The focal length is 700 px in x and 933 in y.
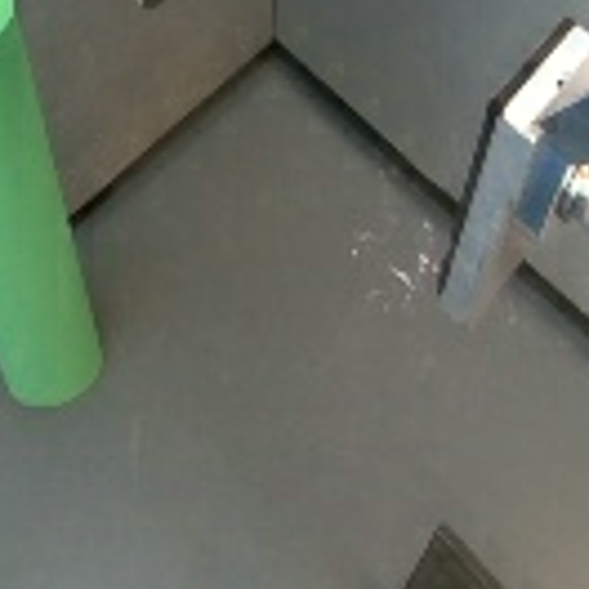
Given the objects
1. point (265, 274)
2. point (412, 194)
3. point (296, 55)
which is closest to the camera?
point (265, 274)

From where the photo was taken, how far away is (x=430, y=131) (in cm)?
36.4

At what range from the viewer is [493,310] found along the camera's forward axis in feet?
1.12

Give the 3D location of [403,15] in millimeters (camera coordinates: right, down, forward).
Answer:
(58, -111, 369)

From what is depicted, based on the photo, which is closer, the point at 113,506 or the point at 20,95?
the point at 20,95

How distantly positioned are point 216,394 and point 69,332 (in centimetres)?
6.9

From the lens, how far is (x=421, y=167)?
0.37 metres

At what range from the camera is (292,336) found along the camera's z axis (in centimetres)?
33.0

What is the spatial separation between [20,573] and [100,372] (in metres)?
0.07

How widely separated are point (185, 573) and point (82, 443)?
0.06 metres

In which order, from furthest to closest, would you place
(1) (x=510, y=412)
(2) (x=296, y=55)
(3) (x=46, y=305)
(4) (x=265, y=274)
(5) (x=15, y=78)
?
1. (2) (x=296, y=55)
2. (4) (x=265, y=274)
3. (1) (x=510, y=412)
4. (3) (x=46, y=305)
5. (5) (x=15, y=78)

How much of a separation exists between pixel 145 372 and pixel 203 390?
1.09 inches

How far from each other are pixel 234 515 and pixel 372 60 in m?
0.20

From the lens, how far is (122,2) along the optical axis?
1.150ft

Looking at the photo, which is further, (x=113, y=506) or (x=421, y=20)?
(x=421, y=20)

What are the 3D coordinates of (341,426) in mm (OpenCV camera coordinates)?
(20, 43, 312)

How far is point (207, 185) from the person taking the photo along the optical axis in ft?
1.21

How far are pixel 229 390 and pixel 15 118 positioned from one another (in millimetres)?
140

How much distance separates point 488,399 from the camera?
0.32m

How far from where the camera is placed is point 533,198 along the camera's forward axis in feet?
0.37

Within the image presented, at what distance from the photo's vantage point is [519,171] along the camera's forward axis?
0.11 meters

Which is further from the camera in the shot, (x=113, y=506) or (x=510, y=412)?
(x=510, y=412)

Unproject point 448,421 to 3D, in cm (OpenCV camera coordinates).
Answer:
(6.8, 4.2, 31.5)
